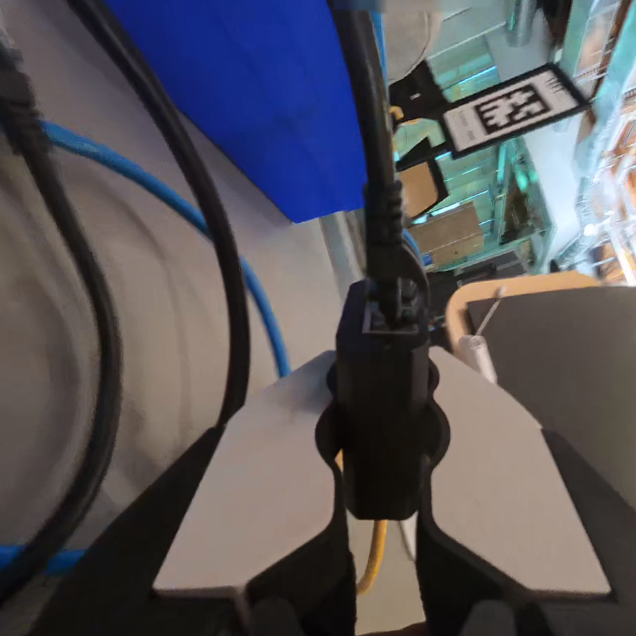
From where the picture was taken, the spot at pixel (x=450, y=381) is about 10.4 centimetres away.
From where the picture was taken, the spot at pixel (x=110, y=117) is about 21.4 centimetres away.
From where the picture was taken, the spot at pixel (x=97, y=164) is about 19.2 centimetres away.
